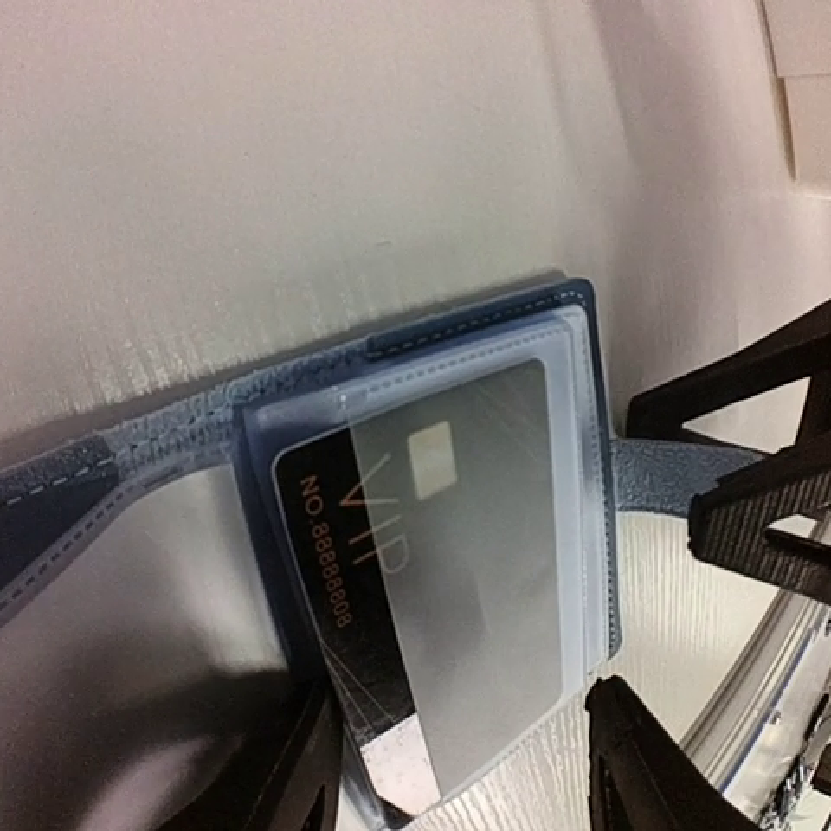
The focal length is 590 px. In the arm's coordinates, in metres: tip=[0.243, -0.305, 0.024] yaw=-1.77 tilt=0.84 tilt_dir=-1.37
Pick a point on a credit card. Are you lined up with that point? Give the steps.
Credit card: at (445, 554)
Spot straight below the gripper: (415, 683)
Gap right in the image ~ 0.008 m
Gap up in the image ~ 0.025 m
Image right, in the arm's axes = (cos(yaw), sin(yaw)) = (cos(-1.77), sin(-1.77)) = (-0.198, -0.980)
Image up, in the arm's axes = (-sin(yaw), cos(yaw)) = (0.980, -0.198)
Move = gap right * image right + gap up * image up = 0.008 * (-0.198, -0.980) + 0.025 * (0.980, -0.198) = (0.023, -0.013) m
Goal = tip + move = (0.243, -0.305) + (0.023, -0.013) = (0.266, -0.318) m
Length of the move = sqrt(0.023**2 + (-0.013)**2) = 0.026 m
Lined up (within 0.02 m)? 0.026 >= 0.02, so no
